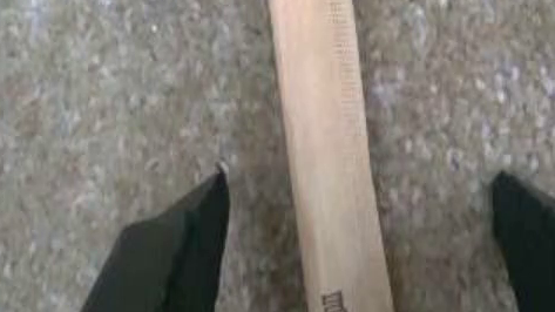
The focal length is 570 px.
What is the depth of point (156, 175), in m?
0.14
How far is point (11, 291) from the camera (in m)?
0.14
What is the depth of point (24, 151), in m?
0.15
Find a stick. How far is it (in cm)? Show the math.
Position in the image: (332, 185)
Edge pixels: (293, 198), (375, 188)
Size in pixels = sqrt((375 - 293)**2 + (198 - 188)**2) = 83 px
Physical size ~ 1.8 cm
Depth = focal length * physical size / size in pixels = 570 * 1.8 / 83 = 12.4 cm
